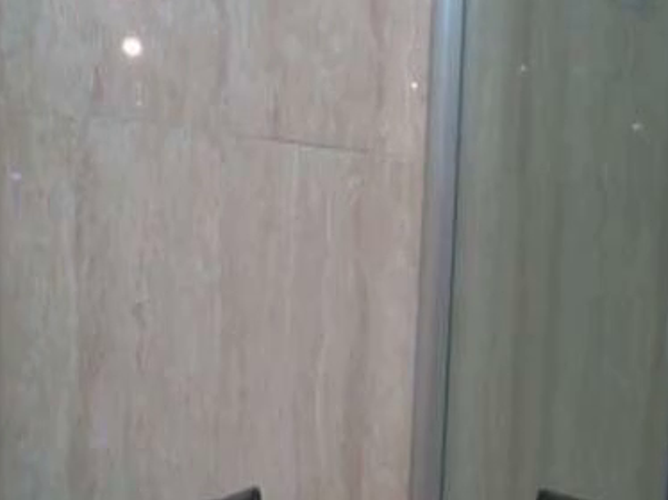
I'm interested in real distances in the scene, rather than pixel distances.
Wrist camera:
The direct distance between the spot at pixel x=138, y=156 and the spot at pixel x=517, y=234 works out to 42.1 cm.
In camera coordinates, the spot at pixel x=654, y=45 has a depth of 45.5 cm.
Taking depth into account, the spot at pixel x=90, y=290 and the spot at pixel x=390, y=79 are 40.2 cm apart.
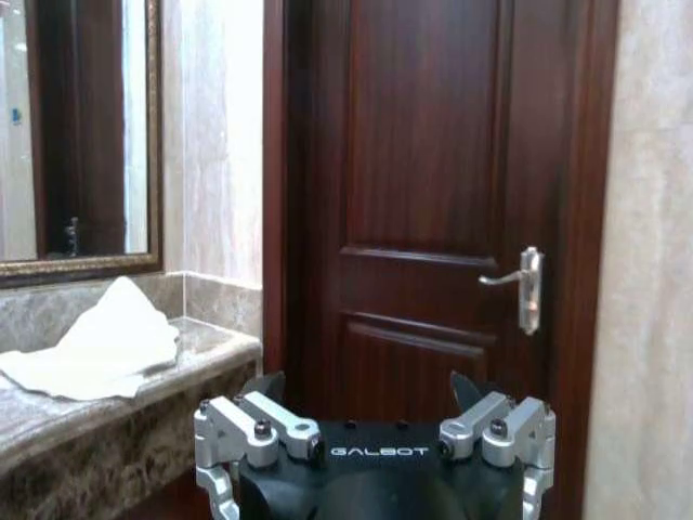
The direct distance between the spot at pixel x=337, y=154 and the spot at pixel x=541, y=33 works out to 53.0 cm.
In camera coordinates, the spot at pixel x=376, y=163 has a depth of 94.5 cm.
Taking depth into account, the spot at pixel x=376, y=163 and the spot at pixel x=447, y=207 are 21.4 cm apart.
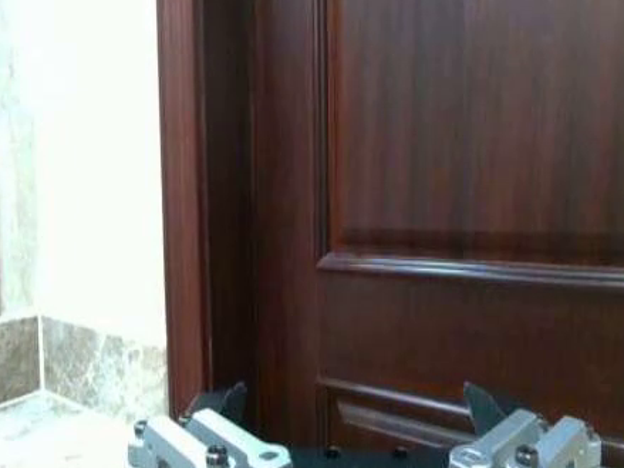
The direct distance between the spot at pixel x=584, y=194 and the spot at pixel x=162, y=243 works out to 53.8 cm.
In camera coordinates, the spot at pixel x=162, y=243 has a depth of 66.5 cm.
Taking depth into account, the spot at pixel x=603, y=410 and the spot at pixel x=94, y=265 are 75.8 cm apart.
